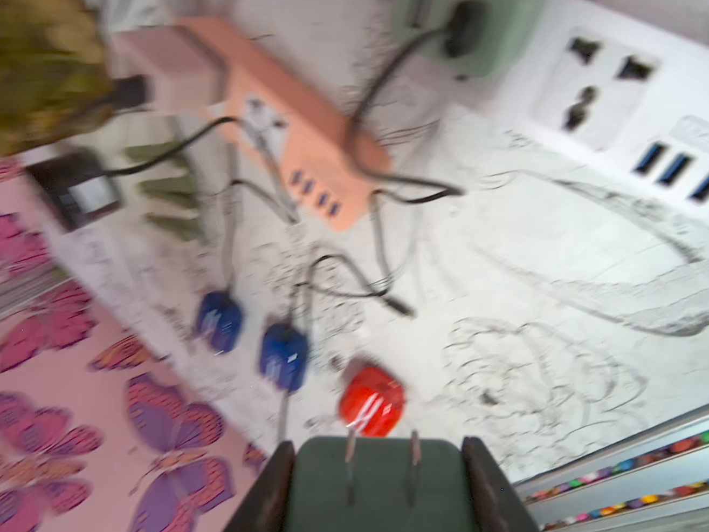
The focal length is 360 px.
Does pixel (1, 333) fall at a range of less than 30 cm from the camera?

No.

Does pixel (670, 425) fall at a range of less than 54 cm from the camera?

Yes.

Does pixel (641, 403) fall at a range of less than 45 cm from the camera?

Yes.

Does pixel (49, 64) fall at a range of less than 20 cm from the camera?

No.

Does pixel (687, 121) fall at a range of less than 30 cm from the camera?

Yes.

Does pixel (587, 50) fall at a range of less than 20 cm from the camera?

Yes.

